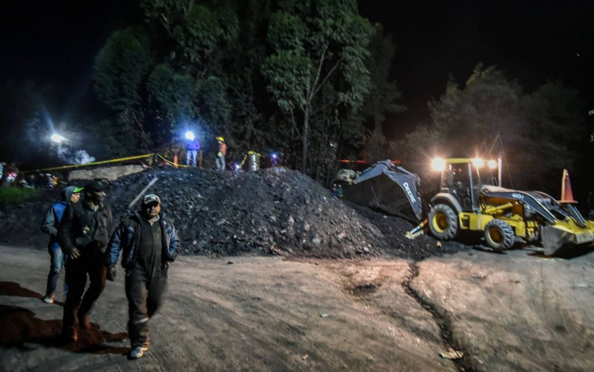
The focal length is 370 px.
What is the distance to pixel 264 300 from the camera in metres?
5.77

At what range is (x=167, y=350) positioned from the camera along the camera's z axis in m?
4.01

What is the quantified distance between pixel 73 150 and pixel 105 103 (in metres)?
4.19

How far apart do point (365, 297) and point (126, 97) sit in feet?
58.2

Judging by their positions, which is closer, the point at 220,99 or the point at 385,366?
the point at 385,366

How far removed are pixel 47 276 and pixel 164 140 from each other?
13862 mm

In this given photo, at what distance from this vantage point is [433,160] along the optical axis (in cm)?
1224

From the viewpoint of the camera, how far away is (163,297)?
12.8ft

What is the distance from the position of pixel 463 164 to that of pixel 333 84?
35.9 ft

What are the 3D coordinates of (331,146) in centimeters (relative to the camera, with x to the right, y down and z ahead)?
(213, -246, 2266)

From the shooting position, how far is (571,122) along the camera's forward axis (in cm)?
1842

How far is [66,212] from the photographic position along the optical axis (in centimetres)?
422

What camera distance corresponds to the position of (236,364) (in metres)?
3.80

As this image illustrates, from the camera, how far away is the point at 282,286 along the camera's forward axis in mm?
6441

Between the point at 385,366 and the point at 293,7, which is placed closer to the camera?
the point at 385,366

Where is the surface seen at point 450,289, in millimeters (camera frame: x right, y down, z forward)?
(2740, 1833, 6508)

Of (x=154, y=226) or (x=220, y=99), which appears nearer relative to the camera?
(x=154, y=226)

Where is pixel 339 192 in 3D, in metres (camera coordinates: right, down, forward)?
(2.11, 0.33, 18.03)

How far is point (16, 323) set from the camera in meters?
4.38

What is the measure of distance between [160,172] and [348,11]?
1215 cm

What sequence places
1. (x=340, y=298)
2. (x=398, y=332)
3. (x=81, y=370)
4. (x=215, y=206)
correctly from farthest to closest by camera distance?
(x=215, y=206) → (x=340, y=298) → (x=398, y=332) → (x=81, y=370)

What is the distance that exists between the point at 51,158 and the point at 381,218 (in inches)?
743

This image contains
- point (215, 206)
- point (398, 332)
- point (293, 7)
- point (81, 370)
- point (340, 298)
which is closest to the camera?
point (81, 370)
